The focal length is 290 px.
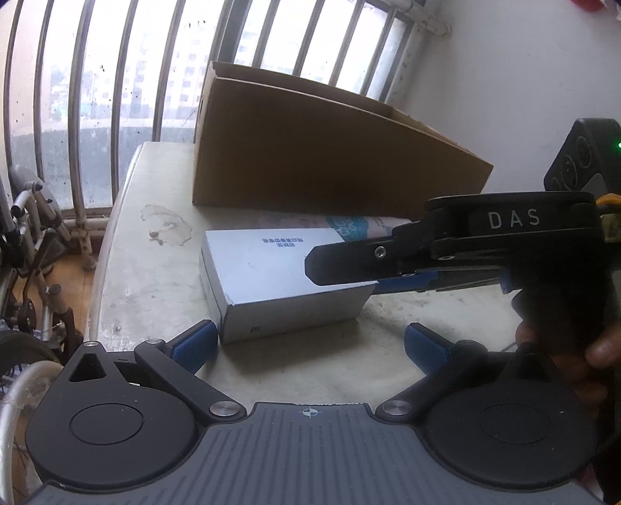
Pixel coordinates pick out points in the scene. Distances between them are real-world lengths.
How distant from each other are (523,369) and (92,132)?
87.1cm

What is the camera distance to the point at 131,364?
79 millimetres

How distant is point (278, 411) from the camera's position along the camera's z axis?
0.062 metres

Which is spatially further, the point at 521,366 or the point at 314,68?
the point at 314,68

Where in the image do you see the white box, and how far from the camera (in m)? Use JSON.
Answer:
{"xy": [271, 272], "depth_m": 0.143}

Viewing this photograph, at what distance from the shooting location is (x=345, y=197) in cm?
26.5

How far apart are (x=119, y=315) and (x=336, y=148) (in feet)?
0.653

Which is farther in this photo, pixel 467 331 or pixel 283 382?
pixel 467 331

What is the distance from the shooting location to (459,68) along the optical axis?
76.2 cm

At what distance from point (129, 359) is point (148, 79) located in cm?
75.1

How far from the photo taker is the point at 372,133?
0.227m

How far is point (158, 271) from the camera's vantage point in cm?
16.7

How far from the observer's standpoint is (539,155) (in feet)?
1.941

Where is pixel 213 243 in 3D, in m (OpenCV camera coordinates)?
(-0.054, -0.005, 0.148)

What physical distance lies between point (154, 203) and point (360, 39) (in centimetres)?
88.8

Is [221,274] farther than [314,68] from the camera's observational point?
No

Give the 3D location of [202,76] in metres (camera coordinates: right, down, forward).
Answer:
(-0.295, -0.466, 0.618)

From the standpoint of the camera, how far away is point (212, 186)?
22.7cm
